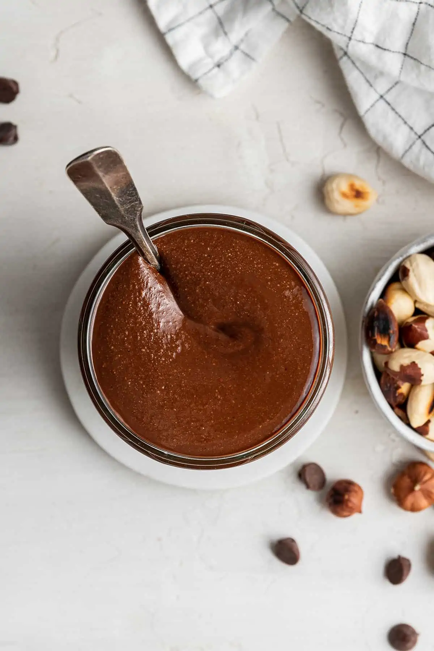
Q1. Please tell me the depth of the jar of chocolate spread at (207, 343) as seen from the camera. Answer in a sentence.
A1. Relative to the camera, the jar of chocolate spread at (207, 343) sits at a depth of 12.8 inches.

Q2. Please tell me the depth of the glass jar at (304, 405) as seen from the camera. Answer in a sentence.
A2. Relative to the camera, the glass jar at (304, 405) sits at a depth of 13.3 inches.

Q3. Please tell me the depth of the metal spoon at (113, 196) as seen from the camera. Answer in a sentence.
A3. Relative to the camera, the metal spoon at (113, 196) sits at a depth of 11.5 inches.

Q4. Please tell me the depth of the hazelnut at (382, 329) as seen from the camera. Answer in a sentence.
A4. Relative to the camera, the hazelnut at (382, 329) sits at a depth of 13.8 inches.

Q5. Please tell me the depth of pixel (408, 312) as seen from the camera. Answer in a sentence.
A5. Relative to the camera, pixel (408, 312) sits at a depth of 14.3 inches.

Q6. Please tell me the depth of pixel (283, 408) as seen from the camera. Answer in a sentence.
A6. Relative to the camera, pixel (283, 408) sits at a depth of 13.1 inches.

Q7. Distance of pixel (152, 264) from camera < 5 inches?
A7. no

